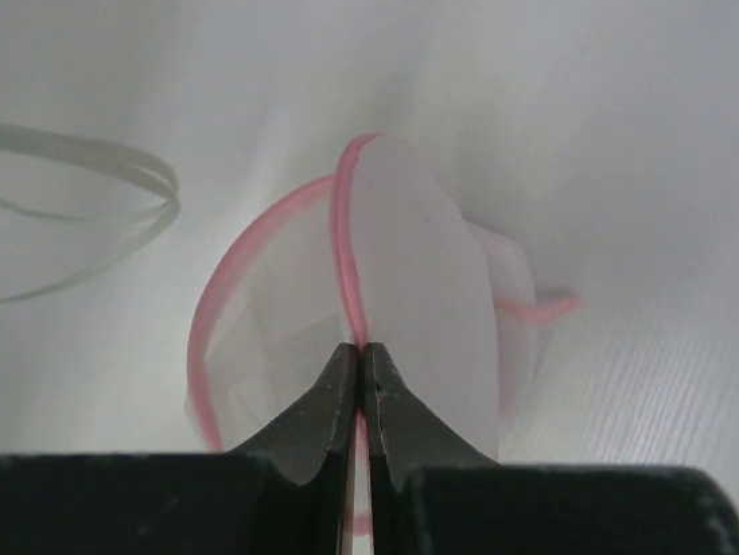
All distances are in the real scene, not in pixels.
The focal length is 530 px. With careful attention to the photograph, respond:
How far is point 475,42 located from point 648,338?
0.631ft

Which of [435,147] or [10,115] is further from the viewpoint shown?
[10,115]

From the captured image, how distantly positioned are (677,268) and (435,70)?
175 mm

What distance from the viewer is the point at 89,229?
0.385 m

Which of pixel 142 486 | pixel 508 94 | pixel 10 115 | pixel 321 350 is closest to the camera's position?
pixel 142 486

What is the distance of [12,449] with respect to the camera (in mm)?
406

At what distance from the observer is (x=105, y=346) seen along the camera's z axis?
0.380 metres

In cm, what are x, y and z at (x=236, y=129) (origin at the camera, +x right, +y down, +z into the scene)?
(-8.8, -9.8, 35.0)

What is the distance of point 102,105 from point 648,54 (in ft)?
1.173

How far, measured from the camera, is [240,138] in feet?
1.146

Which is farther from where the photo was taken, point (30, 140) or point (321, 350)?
point (30, 140)

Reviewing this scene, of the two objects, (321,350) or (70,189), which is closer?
(321,350)

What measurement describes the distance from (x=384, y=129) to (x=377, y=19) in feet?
0.226

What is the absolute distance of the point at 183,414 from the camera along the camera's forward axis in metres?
0.362

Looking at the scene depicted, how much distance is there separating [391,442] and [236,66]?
33.1cm

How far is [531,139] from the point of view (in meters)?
0.296

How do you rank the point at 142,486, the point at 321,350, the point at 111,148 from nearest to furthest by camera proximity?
the point at 142,486 → the point at 321,350 → the point at 111,148

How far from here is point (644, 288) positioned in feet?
0.913

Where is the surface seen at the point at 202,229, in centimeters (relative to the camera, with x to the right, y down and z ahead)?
(-11.3, -3.2, 35.7)

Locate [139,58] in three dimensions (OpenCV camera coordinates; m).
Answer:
(-0.163, -0.155, 0.373)

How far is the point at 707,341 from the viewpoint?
0.883 feet

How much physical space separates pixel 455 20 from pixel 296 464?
0.997 feet

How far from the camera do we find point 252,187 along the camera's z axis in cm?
34.6
